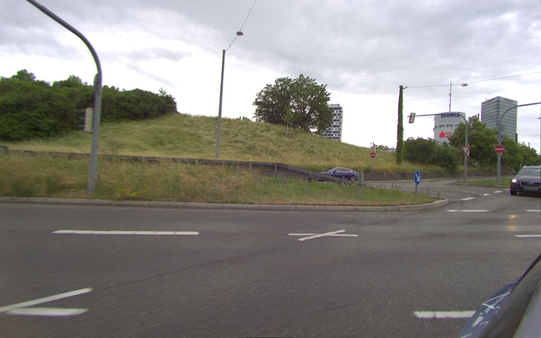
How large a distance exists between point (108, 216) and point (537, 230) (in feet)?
35.5

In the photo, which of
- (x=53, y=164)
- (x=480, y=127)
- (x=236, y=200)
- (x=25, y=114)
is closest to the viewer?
(x=236, y=200)

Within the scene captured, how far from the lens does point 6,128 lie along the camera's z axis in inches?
1057

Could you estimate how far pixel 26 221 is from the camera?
6665 millimetres

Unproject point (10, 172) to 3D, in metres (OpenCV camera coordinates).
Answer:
(-9.04, 0.24, 9.85)

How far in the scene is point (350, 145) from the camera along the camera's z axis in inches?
1638

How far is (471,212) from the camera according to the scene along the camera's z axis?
9.26m

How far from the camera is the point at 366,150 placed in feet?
135

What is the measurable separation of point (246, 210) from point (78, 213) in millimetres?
4653

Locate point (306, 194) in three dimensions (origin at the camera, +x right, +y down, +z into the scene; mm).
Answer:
(1549, 1088, 10949)

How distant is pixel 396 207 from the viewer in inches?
369

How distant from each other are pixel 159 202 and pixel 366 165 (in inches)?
975

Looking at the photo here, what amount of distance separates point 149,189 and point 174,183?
103 cm

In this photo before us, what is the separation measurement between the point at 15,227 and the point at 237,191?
6320 mm

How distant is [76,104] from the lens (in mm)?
32169

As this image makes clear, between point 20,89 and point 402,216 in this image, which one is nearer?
point 402,216

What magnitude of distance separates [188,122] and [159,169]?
2733cm

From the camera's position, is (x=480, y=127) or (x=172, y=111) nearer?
(x=172, y=111)

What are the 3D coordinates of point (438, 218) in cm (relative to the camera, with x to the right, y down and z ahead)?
(501, 148, 817)

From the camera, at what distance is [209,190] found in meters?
10.4

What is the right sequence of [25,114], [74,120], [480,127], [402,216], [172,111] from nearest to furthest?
[402,216] < [25,114] < [74,120] < [172,111] < [480,127]

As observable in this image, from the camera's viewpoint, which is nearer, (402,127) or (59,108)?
(59,108)

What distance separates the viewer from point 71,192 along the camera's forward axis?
386 inches
